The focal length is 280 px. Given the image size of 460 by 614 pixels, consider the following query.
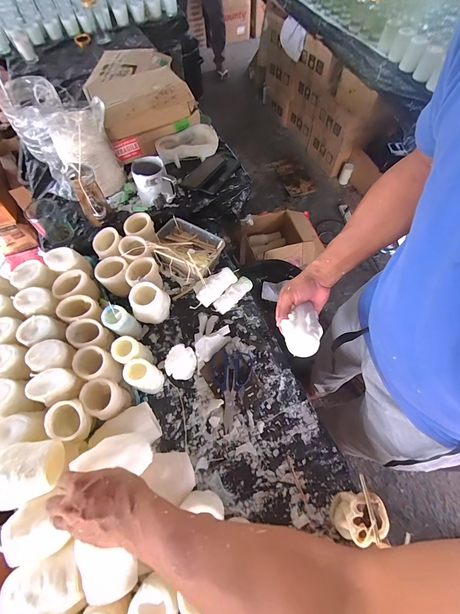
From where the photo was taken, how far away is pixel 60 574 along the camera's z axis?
412 mm

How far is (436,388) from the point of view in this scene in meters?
0.298

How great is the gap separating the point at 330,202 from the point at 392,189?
139.1 centimetres

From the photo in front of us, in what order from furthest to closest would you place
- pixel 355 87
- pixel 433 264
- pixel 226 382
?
pixel 355 87, pixel 226 382, pixel 433 264

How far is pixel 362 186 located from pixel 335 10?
0.872 meters

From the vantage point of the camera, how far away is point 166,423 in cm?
58.9

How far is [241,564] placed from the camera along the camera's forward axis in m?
0.249

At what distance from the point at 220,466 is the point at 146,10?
6.186ft

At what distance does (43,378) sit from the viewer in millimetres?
519

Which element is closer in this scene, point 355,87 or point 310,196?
point 355,87

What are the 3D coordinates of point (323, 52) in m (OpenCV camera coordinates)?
(0.519, -1.410, 1.490)

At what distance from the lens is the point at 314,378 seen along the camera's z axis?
3.386ft

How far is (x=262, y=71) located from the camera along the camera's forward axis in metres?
2.072

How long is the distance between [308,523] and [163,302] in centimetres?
49.3

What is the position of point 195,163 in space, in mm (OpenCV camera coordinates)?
(-105, -435, 826)

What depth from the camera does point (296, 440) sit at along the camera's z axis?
22.09 inches

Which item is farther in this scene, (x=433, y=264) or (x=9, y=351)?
(x=9, y=351)

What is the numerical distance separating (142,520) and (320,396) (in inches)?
39.60

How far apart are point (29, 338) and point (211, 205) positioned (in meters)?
0.555

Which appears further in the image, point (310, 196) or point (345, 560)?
point (310, 196)

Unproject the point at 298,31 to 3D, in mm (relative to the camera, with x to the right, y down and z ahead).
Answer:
(390, -1570, 1524)

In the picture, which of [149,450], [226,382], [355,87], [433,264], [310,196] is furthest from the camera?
[310,196]

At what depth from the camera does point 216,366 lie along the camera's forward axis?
0.613m
